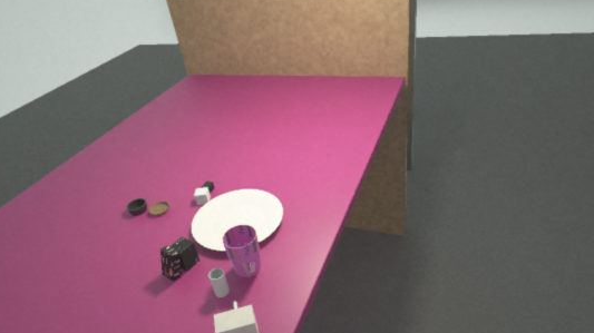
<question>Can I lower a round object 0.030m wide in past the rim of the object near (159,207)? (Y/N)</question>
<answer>Y</answer>
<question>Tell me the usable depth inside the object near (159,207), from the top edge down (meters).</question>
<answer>0.009</answer>
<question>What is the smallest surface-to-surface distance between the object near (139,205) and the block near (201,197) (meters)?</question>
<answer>0.154</answer>
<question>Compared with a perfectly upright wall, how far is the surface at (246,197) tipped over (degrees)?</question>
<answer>71</answer>
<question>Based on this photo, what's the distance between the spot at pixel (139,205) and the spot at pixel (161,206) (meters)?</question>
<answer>0.074</answer>
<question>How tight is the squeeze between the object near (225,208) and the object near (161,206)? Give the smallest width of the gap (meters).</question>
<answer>0.111</answer>
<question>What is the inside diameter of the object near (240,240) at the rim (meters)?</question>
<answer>0.077</answer>
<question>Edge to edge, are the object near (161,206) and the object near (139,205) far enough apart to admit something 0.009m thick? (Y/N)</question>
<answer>Y</answer>
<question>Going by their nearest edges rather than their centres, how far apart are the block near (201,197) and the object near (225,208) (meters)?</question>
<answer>0.020</answer>
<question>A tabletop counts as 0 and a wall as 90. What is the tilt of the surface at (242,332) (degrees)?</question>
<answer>90</answer>
